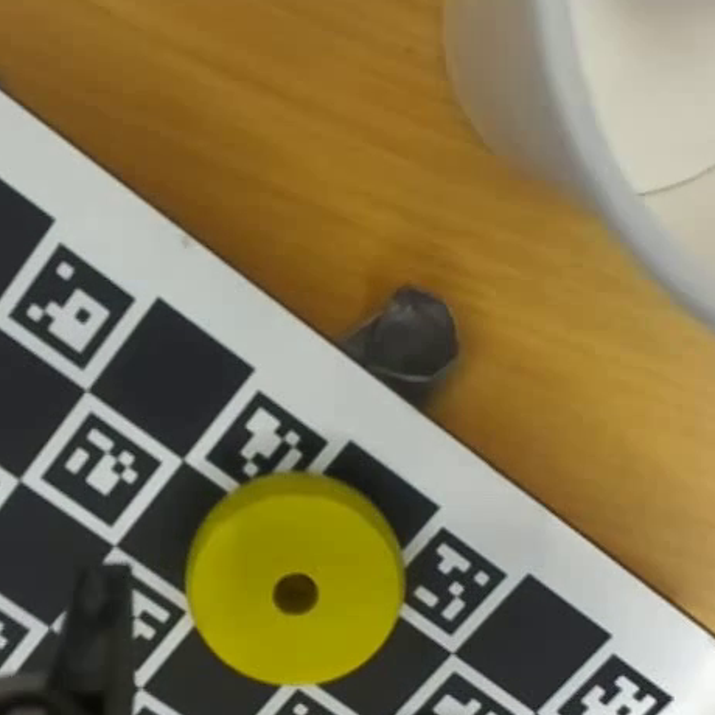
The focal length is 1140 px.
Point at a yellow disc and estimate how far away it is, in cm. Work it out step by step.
Location: (294, 555)
Edge pixels: (187, 579), (401, 579)
Span in pixels = 401 - 187 = 214 px
True span: about 3.6 cm
Depth = focal length * true span / span in pixels = 1140 * 3.6 / 214 = 19.2 cm
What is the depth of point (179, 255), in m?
0.182
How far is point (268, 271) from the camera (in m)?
0.203
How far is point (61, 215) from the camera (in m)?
0.181
